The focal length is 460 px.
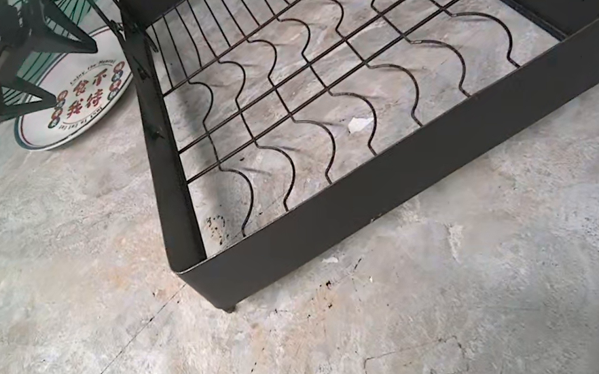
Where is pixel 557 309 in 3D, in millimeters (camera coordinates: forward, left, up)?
(251, -133, -60)

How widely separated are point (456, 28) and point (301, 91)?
5.08 inches

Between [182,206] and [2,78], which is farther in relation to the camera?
[2,78]

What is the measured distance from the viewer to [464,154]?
0.288 metres

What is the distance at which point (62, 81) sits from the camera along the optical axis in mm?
606

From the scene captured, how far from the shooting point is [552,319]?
249mm

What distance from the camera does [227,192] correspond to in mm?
382

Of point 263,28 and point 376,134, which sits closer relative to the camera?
point 376,134

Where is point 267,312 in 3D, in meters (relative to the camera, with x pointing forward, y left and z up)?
(0.312, 0.023, -0.080)

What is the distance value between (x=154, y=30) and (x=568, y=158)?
1.552 ft

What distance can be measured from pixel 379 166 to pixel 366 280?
0.247 feet

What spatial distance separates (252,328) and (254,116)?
0.603 feet

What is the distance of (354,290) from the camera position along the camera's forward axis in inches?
11.71

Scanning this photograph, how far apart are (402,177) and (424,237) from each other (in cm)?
4.4

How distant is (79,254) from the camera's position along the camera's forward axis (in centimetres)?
41.6

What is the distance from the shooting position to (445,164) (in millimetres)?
288

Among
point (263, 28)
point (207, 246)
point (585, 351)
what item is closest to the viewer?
point (585, 351)

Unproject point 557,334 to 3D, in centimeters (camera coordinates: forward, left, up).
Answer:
(24.5, -12.9, -7.0)

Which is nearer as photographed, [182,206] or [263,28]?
[182,206]

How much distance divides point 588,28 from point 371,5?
0.193 meters

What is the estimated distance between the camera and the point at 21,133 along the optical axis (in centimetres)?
54.9

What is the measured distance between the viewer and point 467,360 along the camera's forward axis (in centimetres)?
25.3

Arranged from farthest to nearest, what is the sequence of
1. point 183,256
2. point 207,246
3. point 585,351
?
1. point 207,246
2. point 183,256
3. point 585,351
